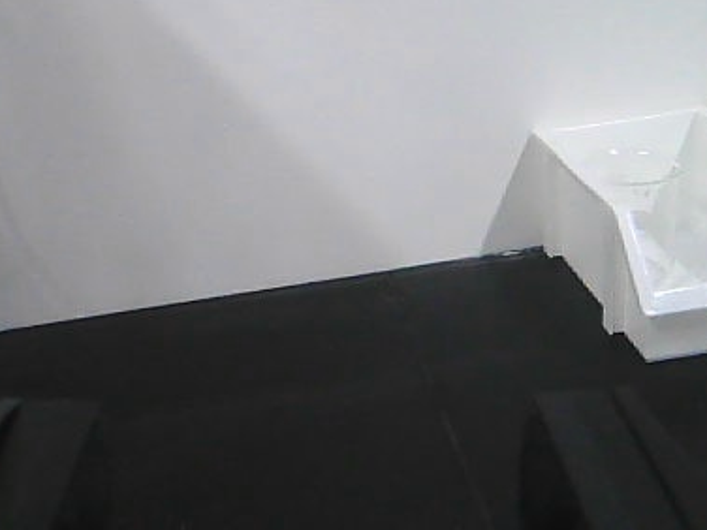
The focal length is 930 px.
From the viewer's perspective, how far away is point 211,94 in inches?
29.97

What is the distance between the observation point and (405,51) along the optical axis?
0.767 metres

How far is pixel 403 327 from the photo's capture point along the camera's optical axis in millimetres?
756

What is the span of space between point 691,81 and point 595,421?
0.778 metres

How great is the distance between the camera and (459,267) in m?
0.840

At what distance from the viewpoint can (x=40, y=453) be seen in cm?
10.0

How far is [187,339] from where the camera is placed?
778mm

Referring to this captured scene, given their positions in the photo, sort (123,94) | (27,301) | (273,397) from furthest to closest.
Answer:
(27,301), (123,94), (273,397)

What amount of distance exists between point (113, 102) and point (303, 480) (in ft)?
1.148

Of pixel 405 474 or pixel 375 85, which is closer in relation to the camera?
pixel 405 474

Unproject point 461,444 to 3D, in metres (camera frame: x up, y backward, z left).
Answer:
(-0.117, -0.620, -0.071)

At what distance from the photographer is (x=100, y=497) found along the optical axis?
4.33 inches

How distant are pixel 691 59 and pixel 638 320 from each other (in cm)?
27.3

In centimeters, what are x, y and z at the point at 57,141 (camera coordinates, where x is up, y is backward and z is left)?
(10.2, -76.1, 24.5)

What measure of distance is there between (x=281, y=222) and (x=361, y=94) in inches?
5.28

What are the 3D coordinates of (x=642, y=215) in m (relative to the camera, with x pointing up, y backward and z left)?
(0.043, -0.801, -0.245)

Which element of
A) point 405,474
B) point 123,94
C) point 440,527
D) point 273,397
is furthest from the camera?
point 123,94

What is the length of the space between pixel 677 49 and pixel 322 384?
0.418 metres

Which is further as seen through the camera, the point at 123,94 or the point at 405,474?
the point at 123,94

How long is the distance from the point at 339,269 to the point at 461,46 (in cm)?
22.6

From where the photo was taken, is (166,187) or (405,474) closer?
(405,474)

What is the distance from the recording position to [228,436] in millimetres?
654

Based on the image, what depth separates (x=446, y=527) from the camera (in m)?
0.555
